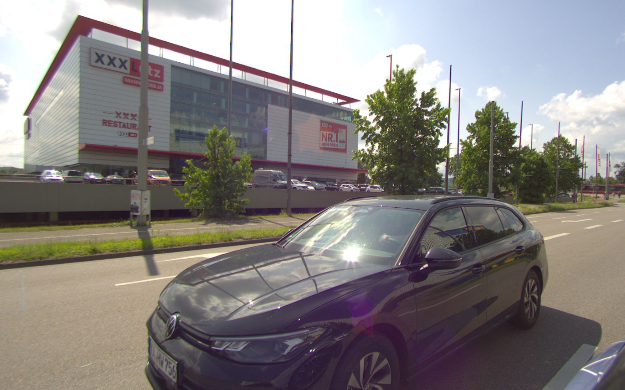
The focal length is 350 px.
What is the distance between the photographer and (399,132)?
83.4ft

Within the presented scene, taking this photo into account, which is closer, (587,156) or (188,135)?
(587,156)

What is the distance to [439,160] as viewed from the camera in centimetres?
2674

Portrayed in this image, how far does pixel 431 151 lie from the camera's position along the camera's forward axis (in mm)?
23749

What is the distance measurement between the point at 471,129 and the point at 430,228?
3817 centimetres

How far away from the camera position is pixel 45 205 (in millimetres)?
15636

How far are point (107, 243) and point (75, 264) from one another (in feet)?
5.16

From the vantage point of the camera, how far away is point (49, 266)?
7.16 m

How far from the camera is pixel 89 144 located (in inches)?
2241

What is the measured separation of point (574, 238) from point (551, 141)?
53.2 m

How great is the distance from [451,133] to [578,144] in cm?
3827

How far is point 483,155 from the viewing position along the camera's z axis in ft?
118

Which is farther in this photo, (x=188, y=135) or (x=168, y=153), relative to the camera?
(x=188, y=135)

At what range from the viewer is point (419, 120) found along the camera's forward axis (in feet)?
82.6

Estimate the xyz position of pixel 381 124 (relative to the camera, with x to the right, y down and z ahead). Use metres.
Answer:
(5.00, -4.96, 25.76)

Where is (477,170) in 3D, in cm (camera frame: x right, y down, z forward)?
(1649, -237, 3557)

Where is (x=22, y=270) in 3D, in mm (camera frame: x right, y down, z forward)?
(-5518, 1395, 6688)

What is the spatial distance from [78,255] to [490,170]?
36.6 metres

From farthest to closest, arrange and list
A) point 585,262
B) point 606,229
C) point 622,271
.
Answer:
point 606,229 > point 585,262 > point 622,271

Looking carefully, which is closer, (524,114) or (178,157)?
(524,114)

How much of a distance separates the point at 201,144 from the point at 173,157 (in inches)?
2352

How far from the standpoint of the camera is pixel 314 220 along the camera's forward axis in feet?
12.6

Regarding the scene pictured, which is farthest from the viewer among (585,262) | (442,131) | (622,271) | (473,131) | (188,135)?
(188,135)
